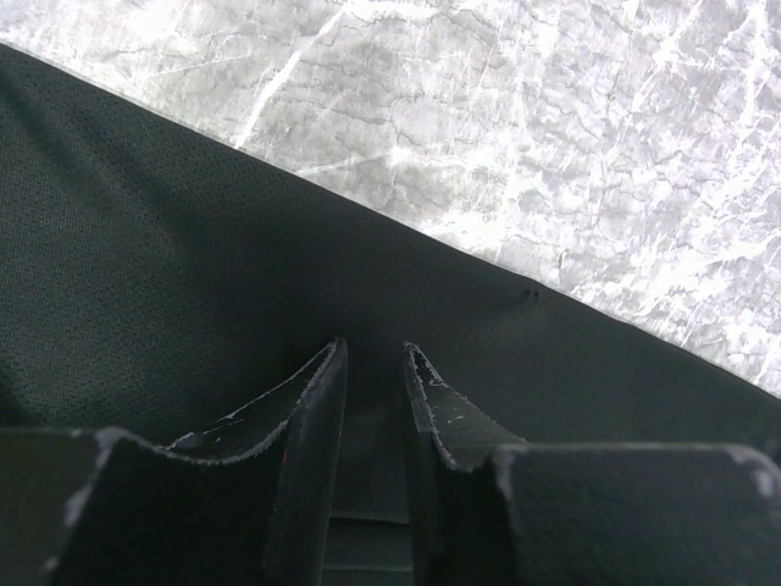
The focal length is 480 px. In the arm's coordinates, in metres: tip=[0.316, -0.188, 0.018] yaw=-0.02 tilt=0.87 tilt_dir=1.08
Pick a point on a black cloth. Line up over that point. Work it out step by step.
Black cloth: pixel (177, 271)
Spot straight below the gripper: (355, 345)
Error right in the picture: about -0.054 m
Error up in the picture: about 0.026 m
Picture right, in the arm's axes = (cos(yaw), sin(yaw)) = (cos(-0.02), sin(-0.02)) = (1.000, -0.020)
Picture up, in the arm's axes = (-sin(yaw), cos(yaw)) = (0.020, 1.000)
Move = error right * picture right + error up * picture up = -0.054 * (1.000, -0.020) + 0.026 * (0.020, 1.000) = (-0.053, 0.027) m
Goal = tip + move = (0.316, -0.188) + (-0.053, 0.027) = (0.263, -0.161) m
Distance to move = sqrt((-0.053)^2 + 0.027^2) = 0.059 m
Already lined up (within 0.02 m)? 0.059 >= 0.02, so no
